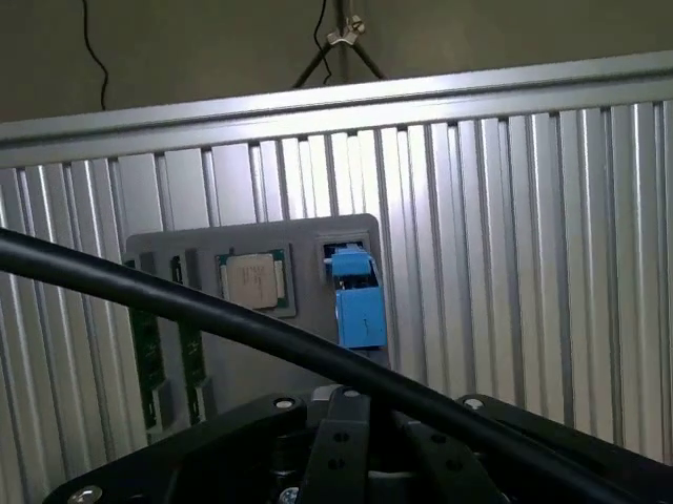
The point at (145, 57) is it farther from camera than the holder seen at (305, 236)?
Yes.
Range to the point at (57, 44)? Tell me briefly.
That's 115.9 cm.
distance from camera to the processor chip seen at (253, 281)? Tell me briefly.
It's roughly 32.1 cm from the lens.
